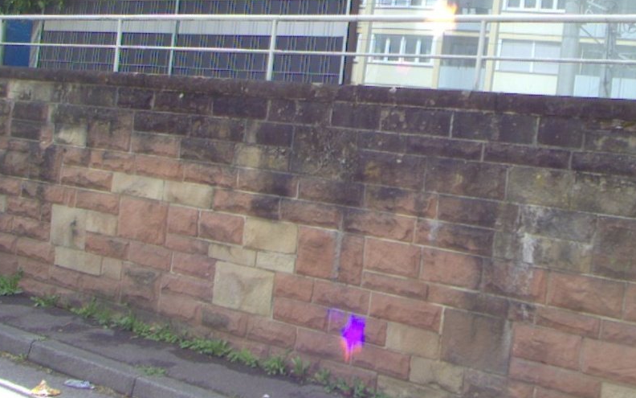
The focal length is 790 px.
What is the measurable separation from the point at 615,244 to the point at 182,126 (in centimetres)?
313

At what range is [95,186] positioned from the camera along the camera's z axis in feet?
20.7

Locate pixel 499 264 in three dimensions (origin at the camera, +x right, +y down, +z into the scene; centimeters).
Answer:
(102, 35, 438)

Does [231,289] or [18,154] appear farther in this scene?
[18,154]

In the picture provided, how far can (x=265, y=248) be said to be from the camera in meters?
5.35

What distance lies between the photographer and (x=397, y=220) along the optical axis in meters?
4.76

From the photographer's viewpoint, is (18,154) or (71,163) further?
(18,154)

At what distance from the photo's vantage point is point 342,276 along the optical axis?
498cm

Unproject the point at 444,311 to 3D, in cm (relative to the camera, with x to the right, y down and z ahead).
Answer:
(74, 63, 459)

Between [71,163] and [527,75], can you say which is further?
[527,75]

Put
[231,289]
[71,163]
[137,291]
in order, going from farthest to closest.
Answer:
[71,163] > [137,291] > [231,289]

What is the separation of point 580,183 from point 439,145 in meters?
0.86

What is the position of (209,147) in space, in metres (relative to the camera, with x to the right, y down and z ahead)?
(-0.76, -0.35, 5.62)

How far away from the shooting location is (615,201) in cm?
404

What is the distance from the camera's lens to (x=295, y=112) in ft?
17.1

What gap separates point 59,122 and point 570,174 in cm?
420

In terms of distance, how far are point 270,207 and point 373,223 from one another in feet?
2.63

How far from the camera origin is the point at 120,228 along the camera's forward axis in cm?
612

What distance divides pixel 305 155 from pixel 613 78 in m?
3.50

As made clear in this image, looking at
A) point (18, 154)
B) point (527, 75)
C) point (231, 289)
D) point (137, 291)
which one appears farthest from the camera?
point (527, 75)

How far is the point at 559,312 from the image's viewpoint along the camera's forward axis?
4.19 meters

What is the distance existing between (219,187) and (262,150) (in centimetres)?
44

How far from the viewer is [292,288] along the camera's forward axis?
5.16 meters
